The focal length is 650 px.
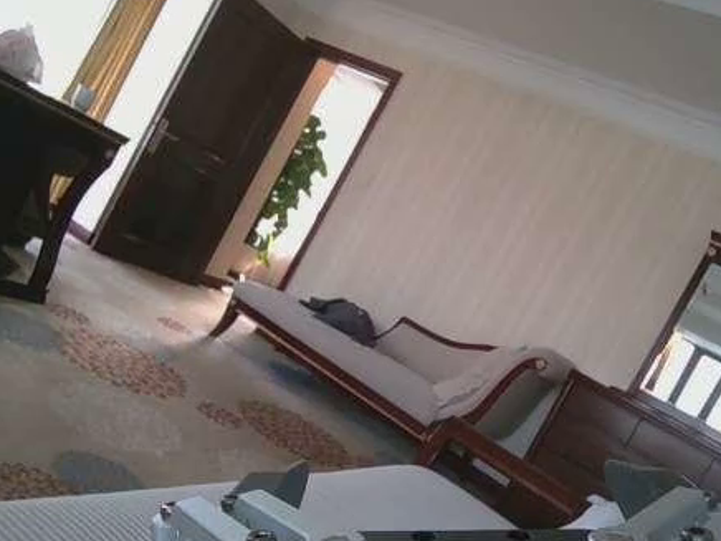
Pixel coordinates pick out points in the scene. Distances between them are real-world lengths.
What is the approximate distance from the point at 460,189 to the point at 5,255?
2513mm

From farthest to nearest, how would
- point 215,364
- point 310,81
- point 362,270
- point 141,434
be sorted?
point 310,81 → point 362,270 → point 215,364 → point 141,434

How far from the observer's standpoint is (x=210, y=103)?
15.340 ft

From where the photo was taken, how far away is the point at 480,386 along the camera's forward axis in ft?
10.317

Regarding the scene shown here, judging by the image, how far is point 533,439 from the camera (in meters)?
3.233

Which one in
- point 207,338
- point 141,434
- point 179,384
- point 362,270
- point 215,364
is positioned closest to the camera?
point 141,434

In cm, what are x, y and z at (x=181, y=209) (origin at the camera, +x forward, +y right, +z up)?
(484.2, -126.6, 42.6)

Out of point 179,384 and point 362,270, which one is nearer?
point 179,384

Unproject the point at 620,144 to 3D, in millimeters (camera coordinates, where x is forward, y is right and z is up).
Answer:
(3756, 1525, 736)

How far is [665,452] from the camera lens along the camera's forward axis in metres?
2.859

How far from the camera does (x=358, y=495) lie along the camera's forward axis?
1.275 m

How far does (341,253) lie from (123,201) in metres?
1.464

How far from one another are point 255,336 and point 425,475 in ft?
9.455

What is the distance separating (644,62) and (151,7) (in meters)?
3.202

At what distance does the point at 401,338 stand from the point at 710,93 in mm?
2173

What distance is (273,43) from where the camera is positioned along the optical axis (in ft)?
15.898

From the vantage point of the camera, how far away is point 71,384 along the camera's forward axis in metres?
2.281

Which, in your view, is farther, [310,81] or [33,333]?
[310,81]

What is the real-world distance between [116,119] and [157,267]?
40.40 inches

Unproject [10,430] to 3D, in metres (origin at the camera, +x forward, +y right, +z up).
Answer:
(1.815, -0.939, -0.436)

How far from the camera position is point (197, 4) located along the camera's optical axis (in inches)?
177.21

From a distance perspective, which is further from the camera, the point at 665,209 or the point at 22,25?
the point at 665,209

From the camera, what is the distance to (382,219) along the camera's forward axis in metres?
4.371
